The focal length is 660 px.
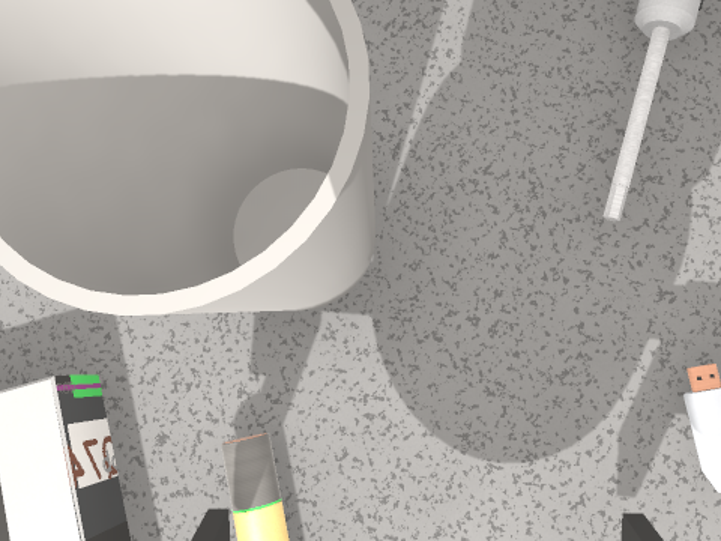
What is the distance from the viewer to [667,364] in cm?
19.3

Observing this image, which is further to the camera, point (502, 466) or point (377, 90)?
point (377, 90)

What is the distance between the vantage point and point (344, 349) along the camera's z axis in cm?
20.5

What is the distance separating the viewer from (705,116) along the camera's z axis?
0.662 ft

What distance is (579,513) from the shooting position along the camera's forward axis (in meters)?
0.190

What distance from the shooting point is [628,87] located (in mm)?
206

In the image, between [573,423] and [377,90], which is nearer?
[573,423]

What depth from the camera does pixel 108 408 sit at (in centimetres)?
21.2

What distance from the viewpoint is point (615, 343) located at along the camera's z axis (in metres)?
0.196

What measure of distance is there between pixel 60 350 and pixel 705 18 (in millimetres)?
231

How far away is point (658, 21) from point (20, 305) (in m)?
0.219

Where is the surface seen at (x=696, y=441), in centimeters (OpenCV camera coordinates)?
(9.6, 4.9, 18.6)

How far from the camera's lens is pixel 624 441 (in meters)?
0.191

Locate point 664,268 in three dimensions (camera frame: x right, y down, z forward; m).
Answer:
(0.092, -0.001, 0.197)

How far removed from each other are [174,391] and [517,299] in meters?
0.110

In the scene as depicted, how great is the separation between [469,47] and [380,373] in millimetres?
109
